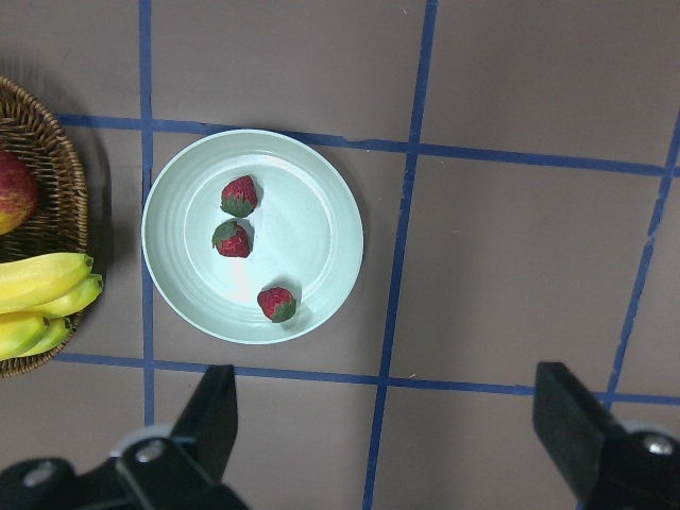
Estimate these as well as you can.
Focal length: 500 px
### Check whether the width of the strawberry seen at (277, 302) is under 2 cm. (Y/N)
N

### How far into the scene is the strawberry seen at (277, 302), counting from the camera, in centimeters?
The camera is 45.2 cm from the strawberry seen at (277, 302).

